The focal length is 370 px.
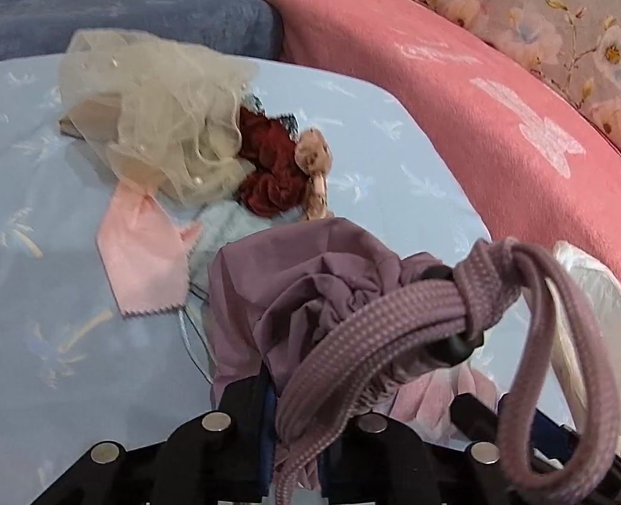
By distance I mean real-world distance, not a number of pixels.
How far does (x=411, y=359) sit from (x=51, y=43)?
58.3 centimetres

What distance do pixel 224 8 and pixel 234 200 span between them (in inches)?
21.56

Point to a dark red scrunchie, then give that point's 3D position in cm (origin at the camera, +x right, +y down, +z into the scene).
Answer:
[266, 166], at (-2.7, -5.3, 22.0)

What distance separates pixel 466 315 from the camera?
73mm

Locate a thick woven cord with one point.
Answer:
(385, 328)

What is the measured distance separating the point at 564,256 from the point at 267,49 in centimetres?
65.4

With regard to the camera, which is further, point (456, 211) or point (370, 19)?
point (370, 19)

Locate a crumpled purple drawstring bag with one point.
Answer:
(290, 286)

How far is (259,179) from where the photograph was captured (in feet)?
0.734

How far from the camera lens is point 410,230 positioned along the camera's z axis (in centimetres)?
28.5

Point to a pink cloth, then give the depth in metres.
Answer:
(142, 257), 0.184 metres

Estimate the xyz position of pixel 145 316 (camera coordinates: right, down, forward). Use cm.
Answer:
(-8.6, 3.3, 17.5)

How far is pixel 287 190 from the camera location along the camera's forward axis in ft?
0.709

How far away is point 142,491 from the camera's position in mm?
61

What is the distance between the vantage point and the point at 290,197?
217 millimetres

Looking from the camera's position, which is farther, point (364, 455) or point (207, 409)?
point (207, 409)

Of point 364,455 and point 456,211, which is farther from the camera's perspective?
point 456,211

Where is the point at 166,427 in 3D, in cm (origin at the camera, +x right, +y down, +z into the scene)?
(-6.6, 8.1, 14.6)

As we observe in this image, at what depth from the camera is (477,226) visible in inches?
12.79

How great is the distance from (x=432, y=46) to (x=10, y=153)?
65.4cm

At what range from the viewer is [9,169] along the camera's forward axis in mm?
197
